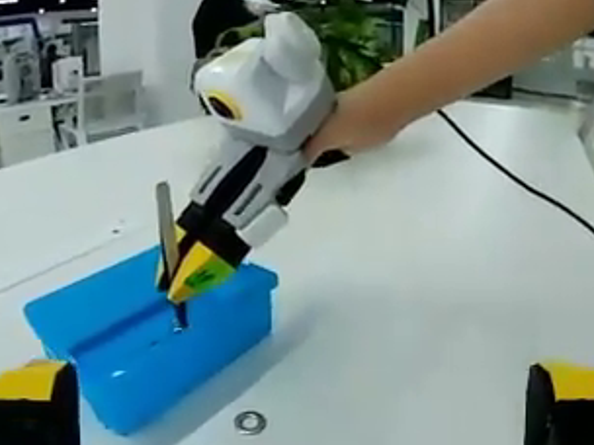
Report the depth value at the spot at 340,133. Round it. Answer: From the look of it, the spot at 340,133 is 28cm from the camera.
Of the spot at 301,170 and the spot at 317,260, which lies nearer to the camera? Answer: Between the spot at 301,170 and the spot at 317,260, the lens is nearest to the spot at 301,170.
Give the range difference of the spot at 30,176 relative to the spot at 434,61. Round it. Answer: Subtracting the depth of the spot at 434,61 from that of the spot at 30,176 gives 49cm.
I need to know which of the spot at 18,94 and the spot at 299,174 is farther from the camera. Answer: In terms of distance to the camera, between the spot at 18,94 and the spot at 299,174 the larger belongs to the spot at 18,94.
